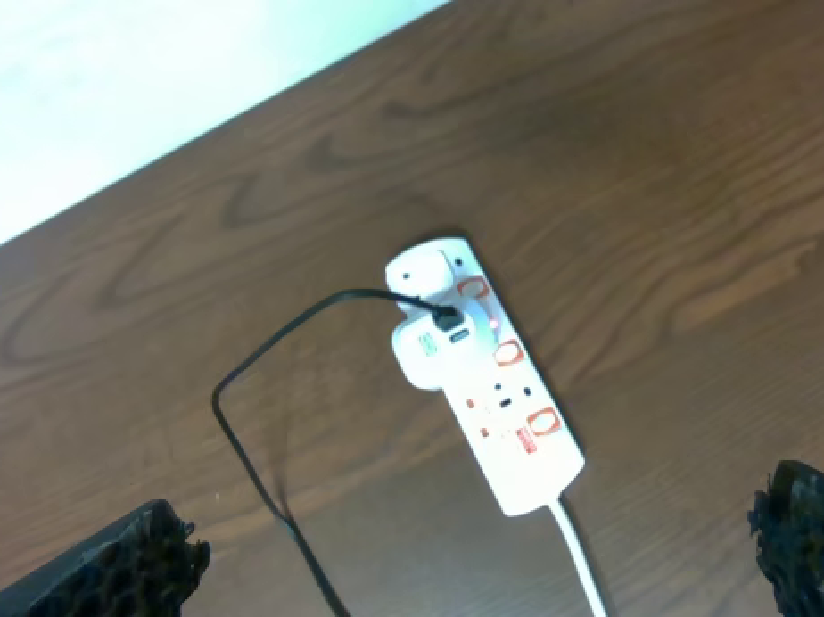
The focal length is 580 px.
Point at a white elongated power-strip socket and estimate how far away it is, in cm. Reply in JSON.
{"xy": [468, 359], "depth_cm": 38.7}
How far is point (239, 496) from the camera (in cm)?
44.5
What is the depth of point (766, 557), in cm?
9.5
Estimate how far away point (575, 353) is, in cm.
43.2
